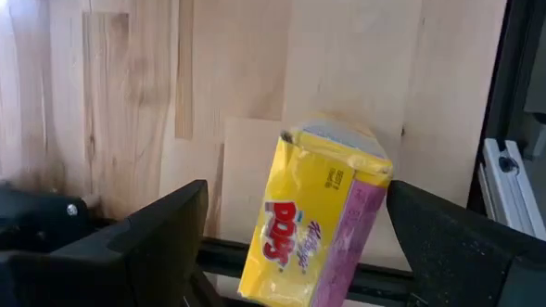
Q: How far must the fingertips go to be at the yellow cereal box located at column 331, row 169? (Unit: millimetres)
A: About 14 mm
